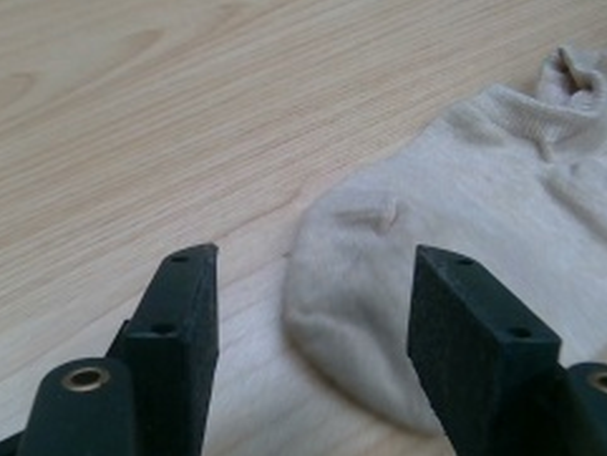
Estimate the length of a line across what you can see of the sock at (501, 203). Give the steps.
Actual size ≈ 8.9 cm
Endpoints: (442, 117), (601, 350)
Apparent size = √((601 − 442)² + (350 − 117)²) = 282 px
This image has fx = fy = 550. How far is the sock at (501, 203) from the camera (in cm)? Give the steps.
Distance from the camera = focal length × actual size ÷ apparent size = 550 × 8.9 ÷ 282 = 17.4 cm
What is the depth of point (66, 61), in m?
0.20
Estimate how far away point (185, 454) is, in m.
0.08
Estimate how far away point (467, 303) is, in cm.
8.1
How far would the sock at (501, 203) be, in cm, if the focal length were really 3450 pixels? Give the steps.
Distance from the camera = focal length × actual size ÷ apparent size = 3450 × 8.9 ÷ 282 = 108.9 cm
